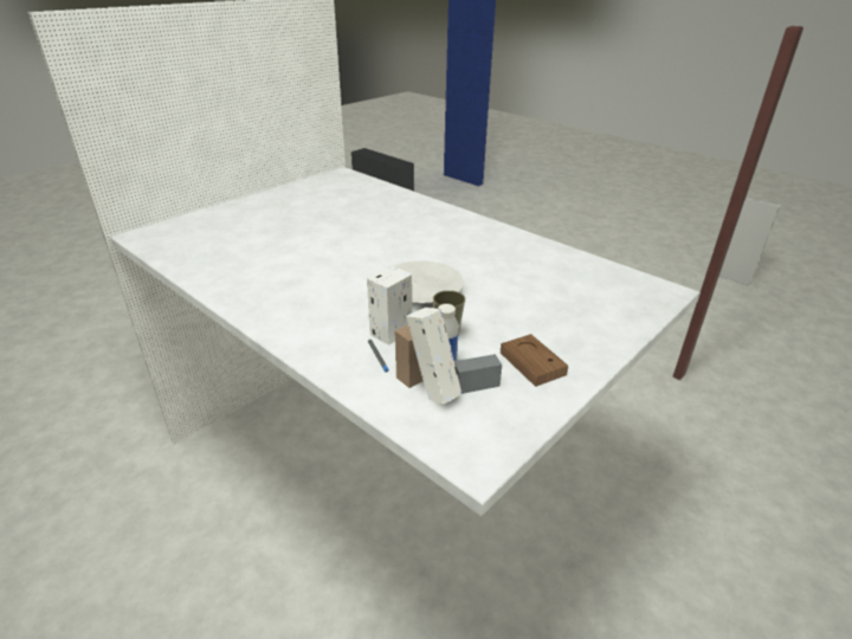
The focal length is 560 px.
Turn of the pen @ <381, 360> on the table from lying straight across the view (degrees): 67 deg
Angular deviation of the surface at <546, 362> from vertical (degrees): 88 deg
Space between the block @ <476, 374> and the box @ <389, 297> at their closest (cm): 17 cm
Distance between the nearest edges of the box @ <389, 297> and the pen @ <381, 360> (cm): 1 cm
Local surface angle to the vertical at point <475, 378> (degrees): 0 deg
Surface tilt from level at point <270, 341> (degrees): 1 deg
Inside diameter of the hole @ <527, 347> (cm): 4 cm
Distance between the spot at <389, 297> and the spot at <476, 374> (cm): 22 cm
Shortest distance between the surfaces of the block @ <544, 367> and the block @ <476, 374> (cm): 5 cm
